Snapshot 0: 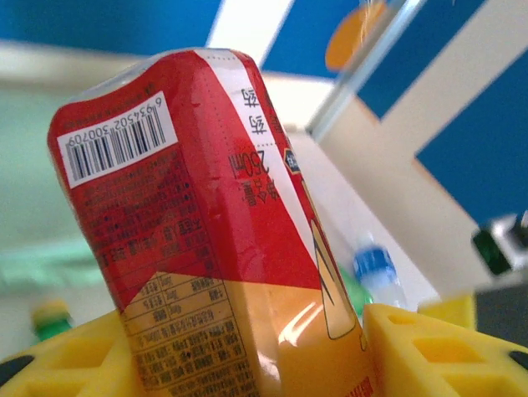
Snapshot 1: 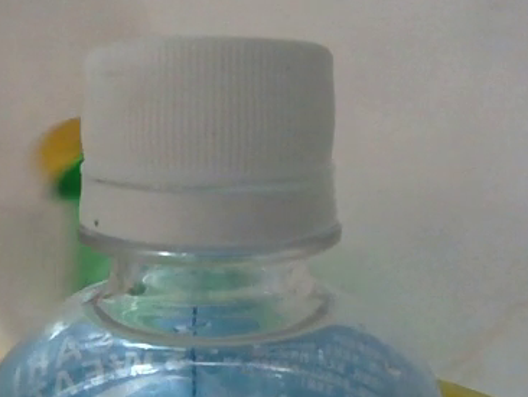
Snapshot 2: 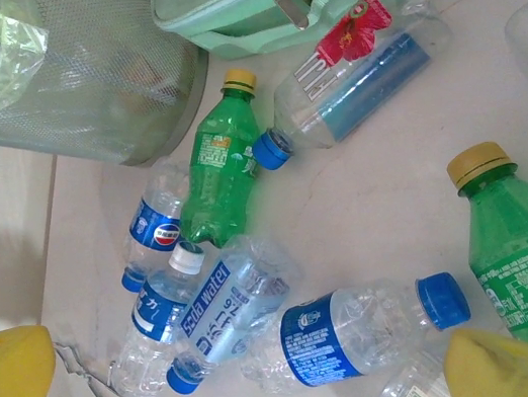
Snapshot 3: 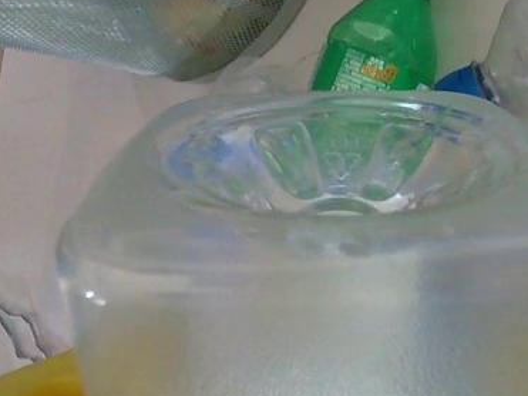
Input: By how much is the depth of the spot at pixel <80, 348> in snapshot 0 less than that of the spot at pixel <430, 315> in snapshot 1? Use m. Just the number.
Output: 0.141
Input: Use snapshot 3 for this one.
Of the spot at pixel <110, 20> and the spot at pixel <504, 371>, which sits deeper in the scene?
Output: spot at pixel <110, 20>
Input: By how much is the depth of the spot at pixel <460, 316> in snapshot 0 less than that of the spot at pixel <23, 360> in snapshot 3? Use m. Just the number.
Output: 0.352
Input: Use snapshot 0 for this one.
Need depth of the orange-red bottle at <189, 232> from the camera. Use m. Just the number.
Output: 0.064
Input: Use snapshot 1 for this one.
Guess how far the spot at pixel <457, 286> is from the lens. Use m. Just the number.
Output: 0.208
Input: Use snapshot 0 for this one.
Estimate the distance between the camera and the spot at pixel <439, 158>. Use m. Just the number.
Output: 0.681
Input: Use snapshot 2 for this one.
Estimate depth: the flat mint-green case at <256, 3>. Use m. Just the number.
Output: 0.308
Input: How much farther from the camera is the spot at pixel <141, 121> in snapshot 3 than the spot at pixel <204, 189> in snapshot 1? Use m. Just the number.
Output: 0.400
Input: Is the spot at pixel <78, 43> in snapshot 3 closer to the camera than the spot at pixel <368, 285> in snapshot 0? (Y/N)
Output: Y
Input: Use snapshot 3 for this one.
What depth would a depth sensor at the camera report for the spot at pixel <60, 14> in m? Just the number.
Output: 0.280
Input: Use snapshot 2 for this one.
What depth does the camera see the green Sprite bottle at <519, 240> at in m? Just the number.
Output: 0.191
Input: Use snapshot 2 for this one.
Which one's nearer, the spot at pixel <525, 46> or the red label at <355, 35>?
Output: spot at pixel <525, 46>
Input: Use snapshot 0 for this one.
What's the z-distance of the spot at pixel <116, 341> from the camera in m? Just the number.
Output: 0.070
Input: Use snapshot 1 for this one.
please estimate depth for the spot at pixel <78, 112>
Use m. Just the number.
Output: 0.246
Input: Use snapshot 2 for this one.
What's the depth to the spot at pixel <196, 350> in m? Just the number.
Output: 0.324
